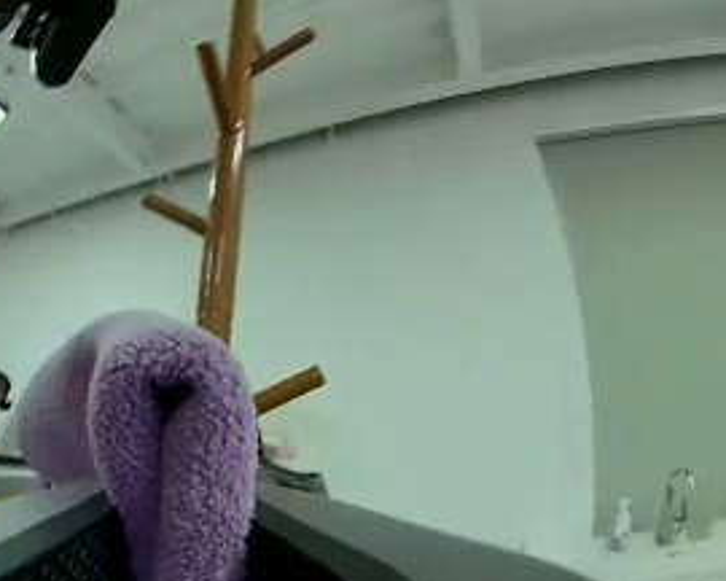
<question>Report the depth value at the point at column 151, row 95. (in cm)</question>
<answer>188.0 centimetres</answer>
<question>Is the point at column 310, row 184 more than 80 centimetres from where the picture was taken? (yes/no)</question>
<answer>yes</answer>
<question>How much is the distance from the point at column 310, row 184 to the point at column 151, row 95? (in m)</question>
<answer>1.013 metres</answer>
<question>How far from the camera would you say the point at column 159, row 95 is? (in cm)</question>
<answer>189.3 centimetres</answer>
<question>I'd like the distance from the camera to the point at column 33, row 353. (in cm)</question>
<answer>198.8 centimetres</answer>
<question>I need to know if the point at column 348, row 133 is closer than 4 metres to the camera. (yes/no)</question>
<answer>yes</answer>
